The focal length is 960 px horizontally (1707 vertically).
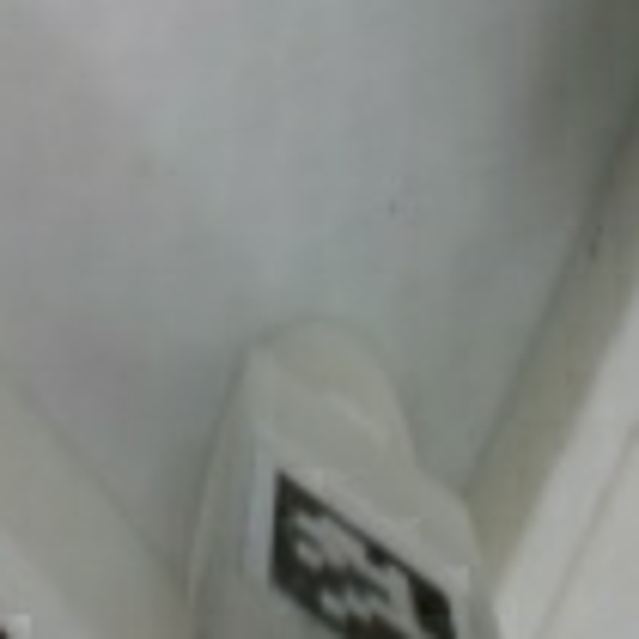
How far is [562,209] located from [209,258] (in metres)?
0.055

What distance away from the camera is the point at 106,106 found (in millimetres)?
146

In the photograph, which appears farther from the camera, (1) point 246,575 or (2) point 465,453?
(2) point 465,453

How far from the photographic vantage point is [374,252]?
14.9cm

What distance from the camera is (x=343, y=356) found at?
148mm

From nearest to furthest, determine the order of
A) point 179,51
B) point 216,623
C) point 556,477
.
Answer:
point 216,623
point 556,477
point 179,51

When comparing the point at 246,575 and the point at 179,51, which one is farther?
the point at 179,51

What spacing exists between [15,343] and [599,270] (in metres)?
0.089

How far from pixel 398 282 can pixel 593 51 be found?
0.035 m

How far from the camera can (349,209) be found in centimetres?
14.8

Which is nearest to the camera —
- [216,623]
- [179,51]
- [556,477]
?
[216,623]

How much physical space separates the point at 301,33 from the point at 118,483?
49 mm

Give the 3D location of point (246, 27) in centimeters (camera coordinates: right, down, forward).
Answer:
(-1.1, -2.5, 14.5)

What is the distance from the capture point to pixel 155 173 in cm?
14.7

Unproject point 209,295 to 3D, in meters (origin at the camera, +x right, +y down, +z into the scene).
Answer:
(-0.017, -0.002, 0.149)

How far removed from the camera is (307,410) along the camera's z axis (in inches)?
4.74

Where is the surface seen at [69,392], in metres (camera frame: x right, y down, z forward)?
(-0.039, 0.006, 0.151)

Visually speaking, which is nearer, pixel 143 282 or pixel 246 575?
pixel 246 575

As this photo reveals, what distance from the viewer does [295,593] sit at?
0.085 metres

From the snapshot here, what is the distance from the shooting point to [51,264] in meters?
0.149

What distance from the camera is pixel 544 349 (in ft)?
0.475

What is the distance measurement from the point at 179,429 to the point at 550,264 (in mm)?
60
